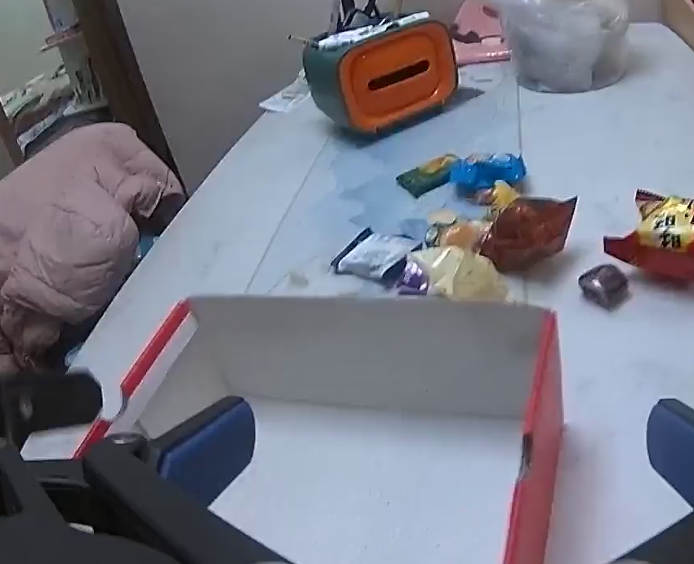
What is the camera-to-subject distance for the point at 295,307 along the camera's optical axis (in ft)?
1.40

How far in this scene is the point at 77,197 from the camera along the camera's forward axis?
1188 millimetres

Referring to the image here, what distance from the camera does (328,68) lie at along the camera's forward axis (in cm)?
80.6

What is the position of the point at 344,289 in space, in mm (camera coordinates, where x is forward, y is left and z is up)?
(601, 2, -7)

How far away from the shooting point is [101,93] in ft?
10.00

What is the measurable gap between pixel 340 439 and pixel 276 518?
80 millimetres

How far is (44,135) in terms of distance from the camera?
332.2cm

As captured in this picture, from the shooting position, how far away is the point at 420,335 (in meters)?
0.40

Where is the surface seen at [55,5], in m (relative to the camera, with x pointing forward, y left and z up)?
(2.865, 1.698, 1.490)

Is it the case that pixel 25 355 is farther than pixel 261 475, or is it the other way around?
pixel 25 355

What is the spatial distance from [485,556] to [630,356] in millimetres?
197

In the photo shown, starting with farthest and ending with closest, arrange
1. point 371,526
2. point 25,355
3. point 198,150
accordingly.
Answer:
point 198,150 > point 25,355 > point 371,526

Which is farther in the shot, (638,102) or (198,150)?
(198,150)

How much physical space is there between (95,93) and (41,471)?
346.9 cm

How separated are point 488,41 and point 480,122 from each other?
1.121ft

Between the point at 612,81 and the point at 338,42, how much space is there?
16.63 inches

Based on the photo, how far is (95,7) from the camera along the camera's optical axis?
258.2 cm

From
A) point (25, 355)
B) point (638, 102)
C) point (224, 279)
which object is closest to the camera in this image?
point (224, 279)

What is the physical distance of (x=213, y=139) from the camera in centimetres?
153.6

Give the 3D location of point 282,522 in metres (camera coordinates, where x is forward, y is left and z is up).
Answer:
(0.405, 0.050, -0.169)

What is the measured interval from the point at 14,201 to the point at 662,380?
4.110ft

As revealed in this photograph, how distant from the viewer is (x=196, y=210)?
84.0cm

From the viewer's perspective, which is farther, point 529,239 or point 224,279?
point 224,279
